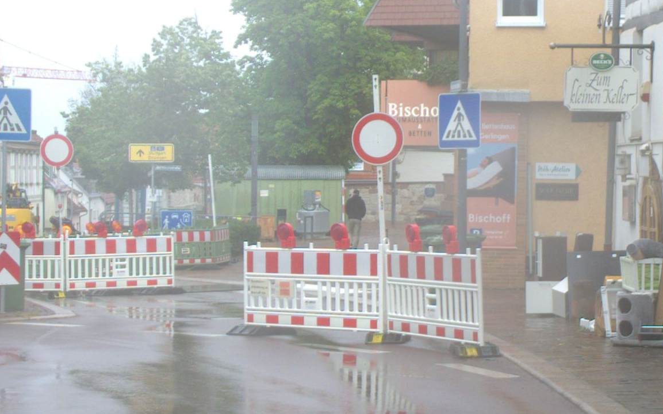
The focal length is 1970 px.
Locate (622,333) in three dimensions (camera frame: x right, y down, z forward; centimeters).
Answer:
(323, 140, 2193)

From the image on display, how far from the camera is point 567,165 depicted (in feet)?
114

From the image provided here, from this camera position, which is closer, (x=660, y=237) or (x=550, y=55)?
(x=660, y=237)

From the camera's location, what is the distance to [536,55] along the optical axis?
34342 millimetres

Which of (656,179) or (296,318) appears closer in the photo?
(296,318)

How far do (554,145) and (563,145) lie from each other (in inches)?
6.1

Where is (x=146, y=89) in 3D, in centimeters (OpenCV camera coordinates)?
(-583, -366, 6188)

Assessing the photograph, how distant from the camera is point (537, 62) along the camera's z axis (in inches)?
1352

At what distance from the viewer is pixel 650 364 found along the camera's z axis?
20571 mm

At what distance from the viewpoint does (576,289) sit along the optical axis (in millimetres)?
25597

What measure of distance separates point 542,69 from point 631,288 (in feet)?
41.4

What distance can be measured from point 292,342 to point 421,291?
172 cm

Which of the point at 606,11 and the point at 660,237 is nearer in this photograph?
the point at 660,237

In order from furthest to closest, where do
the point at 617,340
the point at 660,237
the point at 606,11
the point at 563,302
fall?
1. the point at 606,11
2. the point at 563,302
3. the point at 660,237
4. the point at 617,340

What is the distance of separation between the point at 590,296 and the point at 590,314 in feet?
0.96

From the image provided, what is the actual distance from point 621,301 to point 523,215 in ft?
41.2

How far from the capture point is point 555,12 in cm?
3438

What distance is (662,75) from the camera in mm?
25501

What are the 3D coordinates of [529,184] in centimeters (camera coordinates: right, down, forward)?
(347, -40, 3463)

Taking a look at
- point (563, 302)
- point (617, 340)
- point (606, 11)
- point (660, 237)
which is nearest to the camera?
point (617, 340)

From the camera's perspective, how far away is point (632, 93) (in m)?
23.7

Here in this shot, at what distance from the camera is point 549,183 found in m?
34.7

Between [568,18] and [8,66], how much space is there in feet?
31.7
